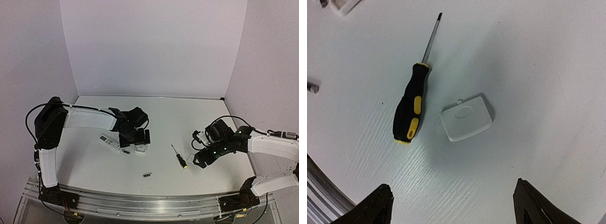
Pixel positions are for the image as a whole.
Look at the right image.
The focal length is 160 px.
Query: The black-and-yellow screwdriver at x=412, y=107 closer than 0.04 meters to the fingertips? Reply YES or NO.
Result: NO.
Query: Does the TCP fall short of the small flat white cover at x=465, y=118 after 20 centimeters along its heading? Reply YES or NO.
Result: NO.
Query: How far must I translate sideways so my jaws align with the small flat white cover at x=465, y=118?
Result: My estimate is 1.5 centimeters right.
